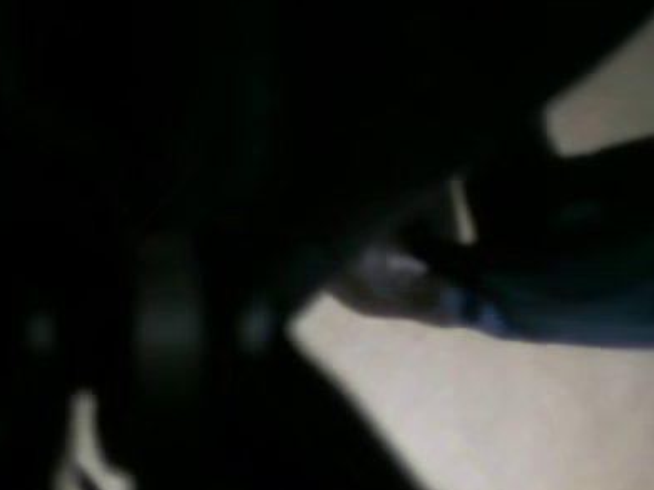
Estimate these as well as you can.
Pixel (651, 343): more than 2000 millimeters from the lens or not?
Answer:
No.
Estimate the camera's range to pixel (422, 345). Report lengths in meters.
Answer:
The camera is separated from pixel (422, 345) by 1.279 meters.
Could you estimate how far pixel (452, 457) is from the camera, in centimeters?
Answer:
Pixel (452, 457) has a depth from the camera of 130.9 centimeters.
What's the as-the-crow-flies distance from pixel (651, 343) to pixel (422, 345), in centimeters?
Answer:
The Euclidean distance from pixel (651, 343) to pixel (422, 345) measures 31.7 centimeters.
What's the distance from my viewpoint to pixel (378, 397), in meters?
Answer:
Pixel (378, 397) sits 1.228 meters from the camera.
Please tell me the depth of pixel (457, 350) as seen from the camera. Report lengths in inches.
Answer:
The camera is separated from pixel (457, 350) by 52.0 inches.
